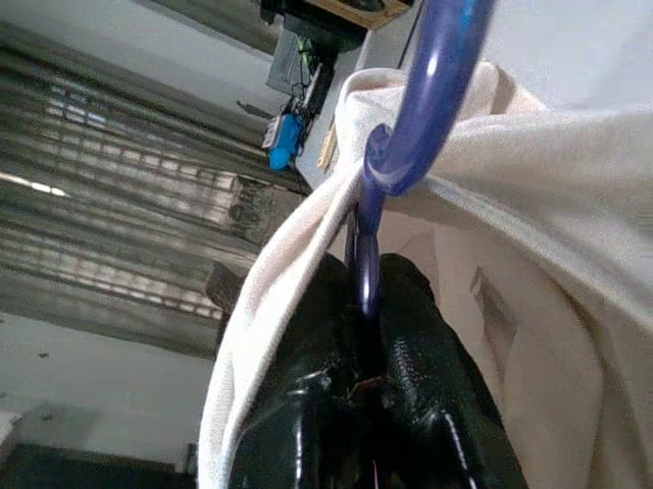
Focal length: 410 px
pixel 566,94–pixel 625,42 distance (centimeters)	3.7
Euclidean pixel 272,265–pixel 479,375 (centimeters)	4.3
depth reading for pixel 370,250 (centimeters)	8.0
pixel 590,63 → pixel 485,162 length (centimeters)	22.4
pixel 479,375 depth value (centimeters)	6.3
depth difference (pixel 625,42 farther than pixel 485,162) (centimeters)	14.4
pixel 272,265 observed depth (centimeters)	8.4
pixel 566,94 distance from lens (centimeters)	25.5
